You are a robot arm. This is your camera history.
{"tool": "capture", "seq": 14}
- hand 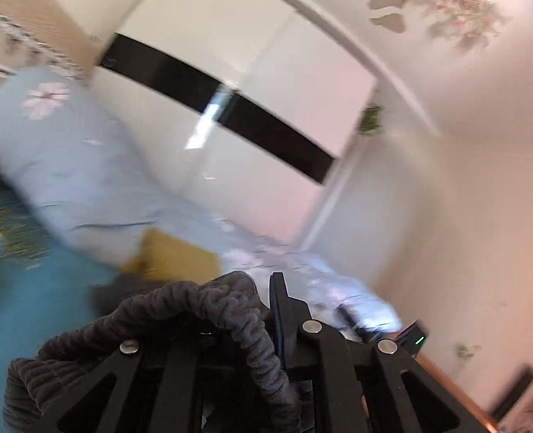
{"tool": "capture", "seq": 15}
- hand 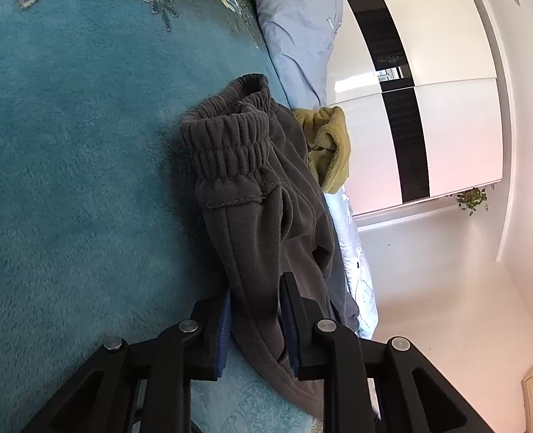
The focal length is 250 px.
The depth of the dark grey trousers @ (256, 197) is 0.11 m.
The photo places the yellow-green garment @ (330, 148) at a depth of 0.57 m.
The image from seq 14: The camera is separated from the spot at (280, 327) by 0.08 m.
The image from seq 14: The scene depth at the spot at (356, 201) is 3.08 m.
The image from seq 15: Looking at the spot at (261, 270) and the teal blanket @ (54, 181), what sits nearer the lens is the teal blanket @ (54, 181).
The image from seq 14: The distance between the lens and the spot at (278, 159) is 1.90 m.
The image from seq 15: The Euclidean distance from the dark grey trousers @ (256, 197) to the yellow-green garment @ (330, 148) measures 0.51 m.
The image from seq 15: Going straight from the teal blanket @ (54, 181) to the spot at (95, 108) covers 0.04 m.
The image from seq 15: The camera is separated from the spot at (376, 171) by 1.93 m.
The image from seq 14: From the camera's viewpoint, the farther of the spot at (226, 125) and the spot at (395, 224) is the spot at (395, 224).
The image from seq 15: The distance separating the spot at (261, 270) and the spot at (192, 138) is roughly 0.07 m.
